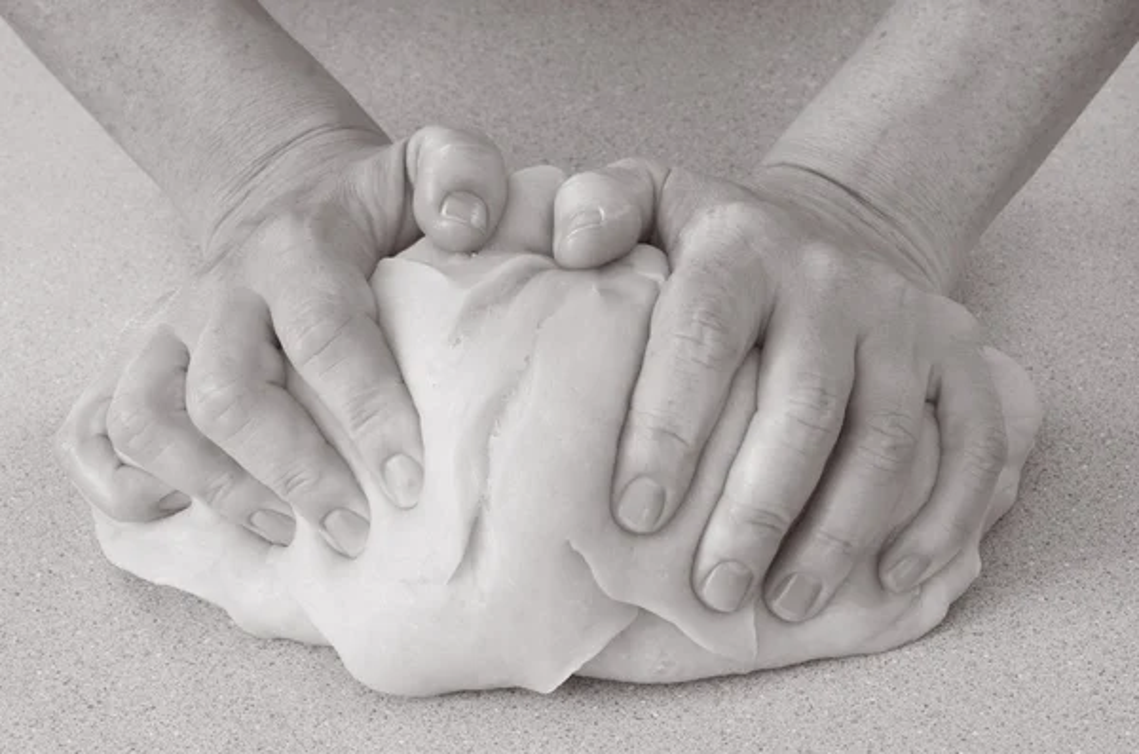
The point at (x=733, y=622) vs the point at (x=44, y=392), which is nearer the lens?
point at (x=733, y=622)
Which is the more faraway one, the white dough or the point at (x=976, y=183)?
point at (x=976, y=183)
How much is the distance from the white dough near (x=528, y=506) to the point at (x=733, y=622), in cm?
6.5
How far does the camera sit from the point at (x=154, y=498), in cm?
65.8
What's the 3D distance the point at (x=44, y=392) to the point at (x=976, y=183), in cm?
30.5
